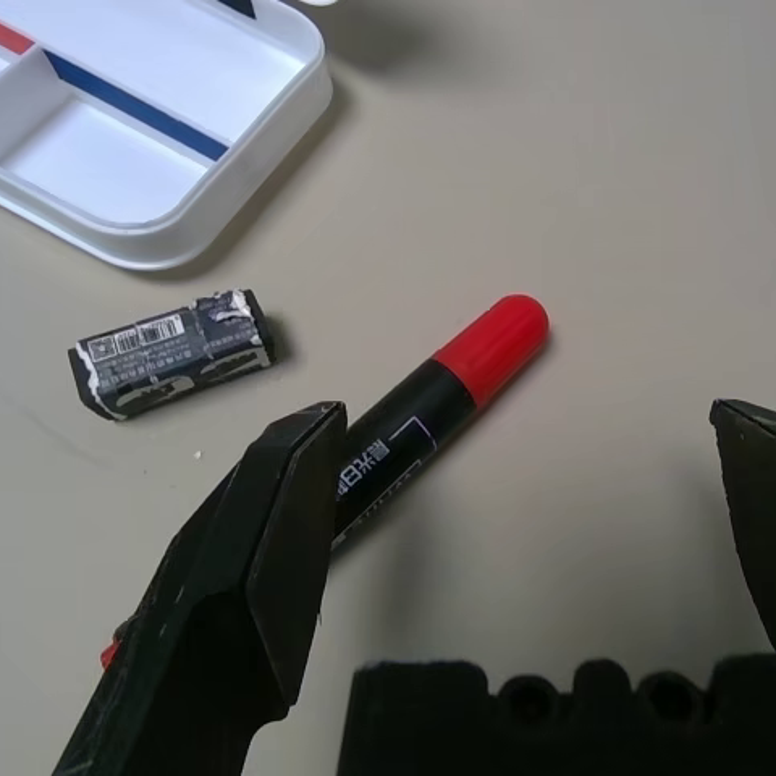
the barcoded block_width:
0.8 in
the black marker to the barcoded block dist:
2.3 in
